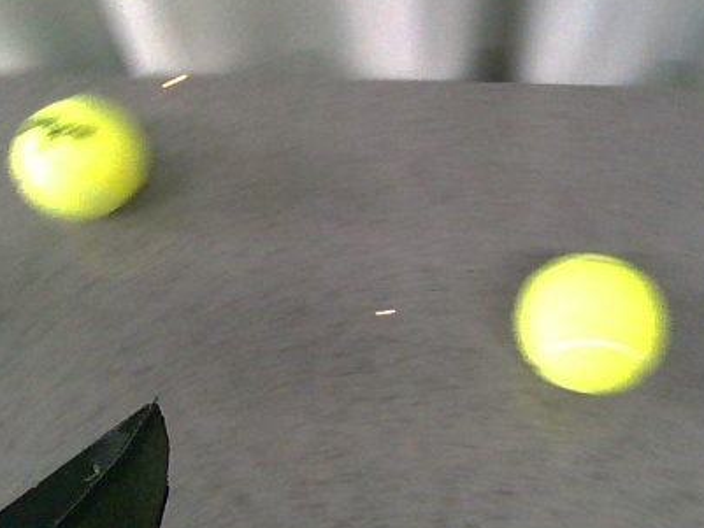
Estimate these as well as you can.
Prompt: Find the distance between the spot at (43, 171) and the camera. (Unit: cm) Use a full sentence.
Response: Seen from the camera, the spot at (43, 171) lies at a depth of 39.2 cm.

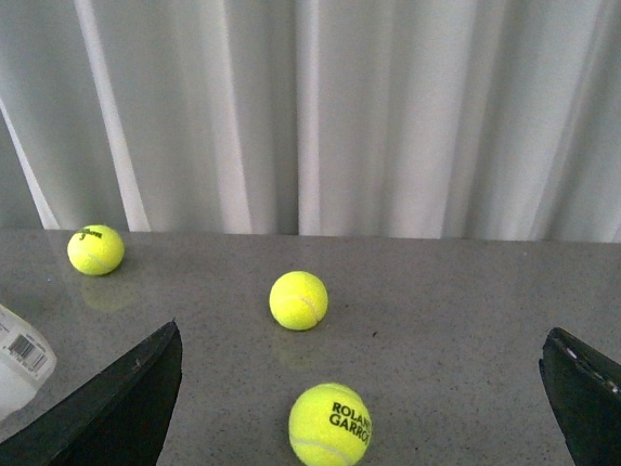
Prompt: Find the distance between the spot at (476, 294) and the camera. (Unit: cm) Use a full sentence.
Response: Seen from the camera, the spot at (476, 294) lies at a depth of 56.5 cm.

